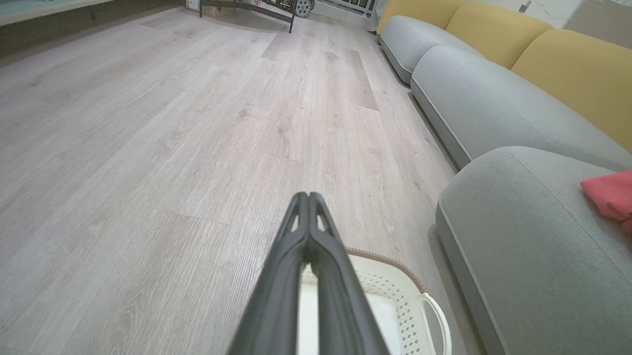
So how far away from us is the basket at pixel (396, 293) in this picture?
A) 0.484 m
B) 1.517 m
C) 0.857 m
A
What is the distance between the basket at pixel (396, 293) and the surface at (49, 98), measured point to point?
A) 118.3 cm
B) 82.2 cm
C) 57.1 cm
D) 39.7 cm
A
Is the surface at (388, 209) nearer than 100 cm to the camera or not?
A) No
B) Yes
B
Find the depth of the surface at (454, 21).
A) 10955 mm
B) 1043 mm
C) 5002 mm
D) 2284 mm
D
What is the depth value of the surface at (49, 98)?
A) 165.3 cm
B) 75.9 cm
B
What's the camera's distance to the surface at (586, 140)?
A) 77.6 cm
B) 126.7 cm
A
